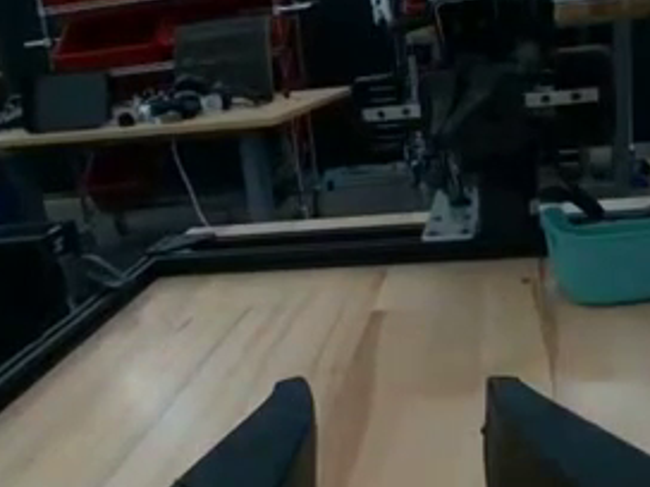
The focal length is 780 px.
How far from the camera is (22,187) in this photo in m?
3.408

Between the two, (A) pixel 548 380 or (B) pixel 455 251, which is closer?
(A) pixel 548 380

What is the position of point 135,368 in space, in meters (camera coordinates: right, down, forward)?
(-0.149, 0.099, 0.602)

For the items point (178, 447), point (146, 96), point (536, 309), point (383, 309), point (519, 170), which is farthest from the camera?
point (146, 96)

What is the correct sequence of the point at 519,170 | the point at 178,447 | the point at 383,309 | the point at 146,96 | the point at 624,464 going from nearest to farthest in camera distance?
the point at 624,464 → the point at 178,447 → the point at 383,309 → the point at 519,170 → the point at 146,96

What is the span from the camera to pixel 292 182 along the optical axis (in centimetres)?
346.8

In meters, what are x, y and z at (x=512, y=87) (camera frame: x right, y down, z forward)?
(0.128, -0.107, 0.537)

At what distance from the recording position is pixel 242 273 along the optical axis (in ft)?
2.599

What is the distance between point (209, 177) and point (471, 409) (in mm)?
3119

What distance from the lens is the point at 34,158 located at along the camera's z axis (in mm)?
3505

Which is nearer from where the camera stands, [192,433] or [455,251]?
[192,433]

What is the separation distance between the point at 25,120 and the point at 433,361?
2.942 m

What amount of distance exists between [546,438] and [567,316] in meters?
0.532

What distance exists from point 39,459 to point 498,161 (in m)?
0.464

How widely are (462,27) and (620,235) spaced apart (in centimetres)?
19.3

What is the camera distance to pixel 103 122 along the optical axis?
116.45 inches

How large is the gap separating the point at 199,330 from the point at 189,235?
25.9cm

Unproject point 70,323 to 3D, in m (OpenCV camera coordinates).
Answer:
(-0.222, 0.070, 0.670)

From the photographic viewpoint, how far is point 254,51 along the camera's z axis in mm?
3355

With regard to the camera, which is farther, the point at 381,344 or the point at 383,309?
the point at 383,309

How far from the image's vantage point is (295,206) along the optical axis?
3473 mm

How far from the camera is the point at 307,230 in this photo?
87.9 centimetres

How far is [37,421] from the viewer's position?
0.537 metres
